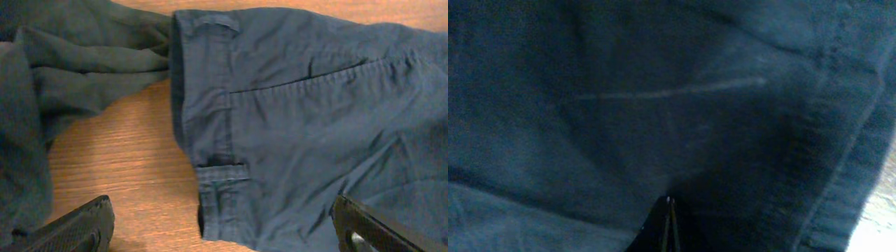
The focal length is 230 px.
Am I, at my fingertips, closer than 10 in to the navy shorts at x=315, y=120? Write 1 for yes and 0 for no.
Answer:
1
